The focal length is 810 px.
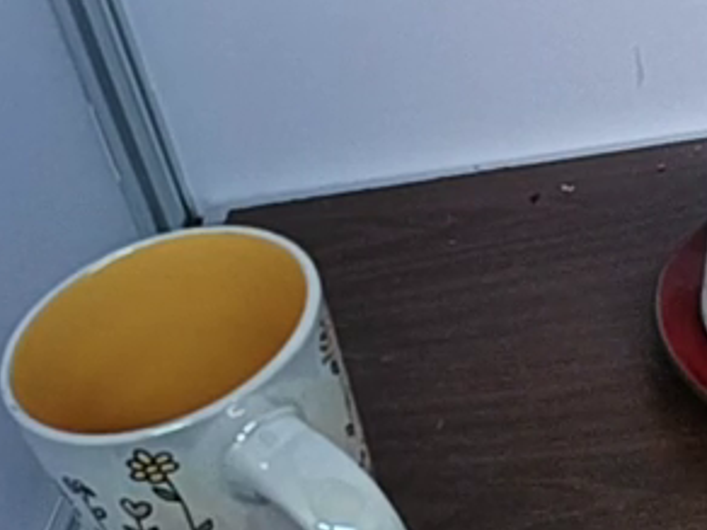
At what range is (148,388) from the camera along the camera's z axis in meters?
0.25

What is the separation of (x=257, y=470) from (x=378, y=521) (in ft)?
0.10

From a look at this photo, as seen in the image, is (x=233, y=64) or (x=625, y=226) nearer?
(x=625, y=226)

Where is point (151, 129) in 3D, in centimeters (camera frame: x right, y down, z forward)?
(-12.8, -8.6, 50.0)

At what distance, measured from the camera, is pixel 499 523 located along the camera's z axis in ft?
0.90

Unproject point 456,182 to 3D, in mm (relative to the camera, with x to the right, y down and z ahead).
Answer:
(60, -47, 471)

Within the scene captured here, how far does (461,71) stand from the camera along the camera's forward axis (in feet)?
1.57

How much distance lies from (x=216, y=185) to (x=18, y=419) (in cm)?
36.2

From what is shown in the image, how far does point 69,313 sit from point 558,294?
0.23 m

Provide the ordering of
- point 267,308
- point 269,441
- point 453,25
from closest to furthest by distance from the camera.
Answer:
point 269,441, point 267,308, point 453,25

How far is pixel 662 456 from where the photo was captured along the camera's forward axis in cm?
28.0

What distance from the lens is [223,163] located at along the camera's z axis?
52.5 centimetres

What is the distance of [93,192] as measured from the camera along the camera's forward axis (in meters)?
0.47

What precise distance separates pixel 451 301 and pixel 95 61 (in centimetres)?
25.8

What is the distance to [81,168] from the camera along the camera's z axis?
456 millimetres

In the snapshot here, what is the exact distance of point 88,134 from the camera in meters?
0.47

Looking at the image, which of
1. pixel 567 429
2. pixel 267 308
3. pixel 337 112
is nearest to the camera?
pixel 267 308

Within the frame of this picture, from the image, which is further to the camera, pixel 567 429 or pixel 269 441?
pixel 567 429

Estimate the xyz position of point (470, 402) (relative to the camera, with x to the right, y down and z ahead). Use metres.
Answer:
(0.048, 0.056, 0.326)

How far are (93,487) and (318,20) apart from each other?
348 mm

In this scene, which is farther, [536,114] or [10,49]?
[536,114]

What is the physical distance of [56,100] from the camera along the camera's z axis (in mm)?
434

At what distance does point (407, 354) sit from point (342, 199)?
0.15 meters
